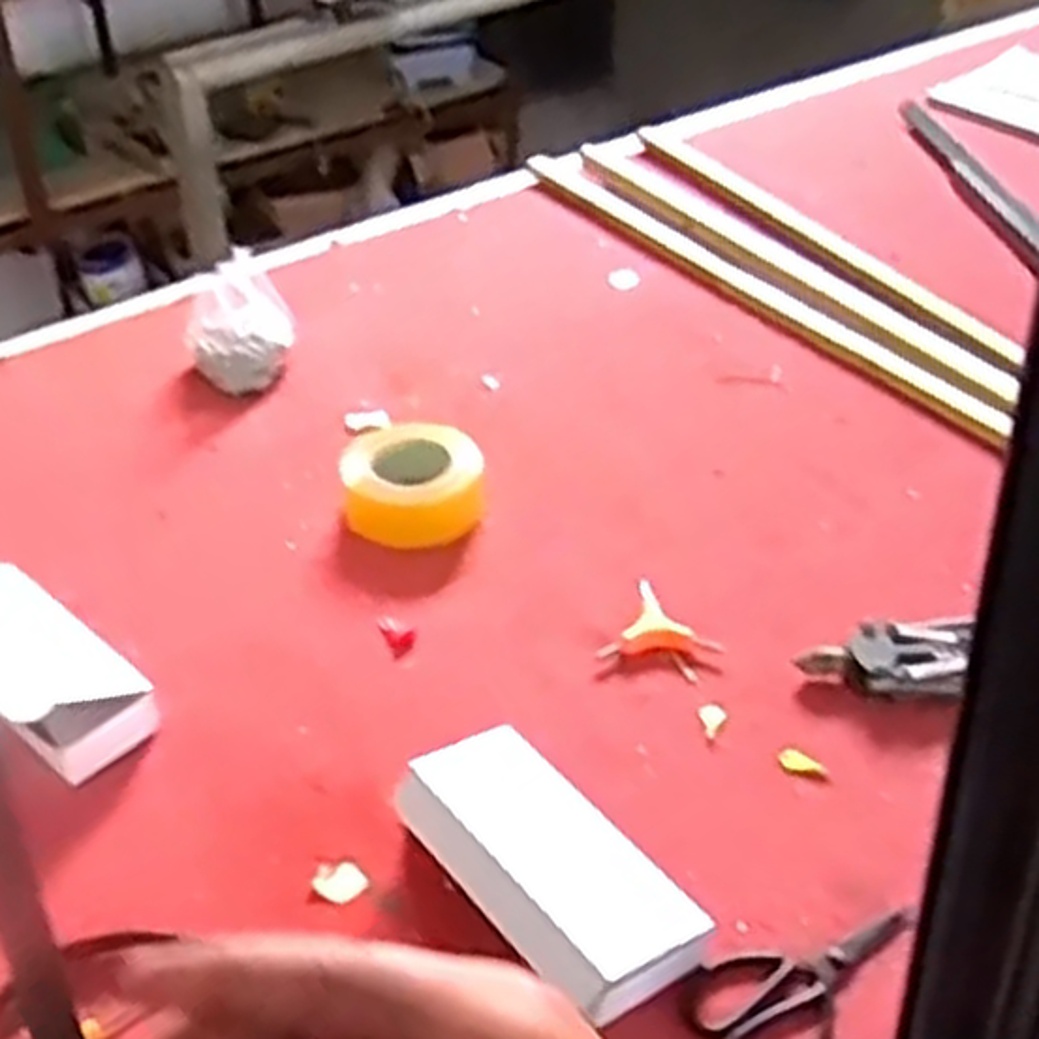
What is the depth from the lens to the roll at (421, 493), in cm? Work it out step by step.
Edges: (338, 474), (485, 474)
True size parallel to the image plane: about 13.5 cm
Size in the image = 485 - 338 = 147 px
Focal length: about 1360 px
Distance = focal length * true size / size in the image = 1360 * 13.5 / 147 = 124.9 cm
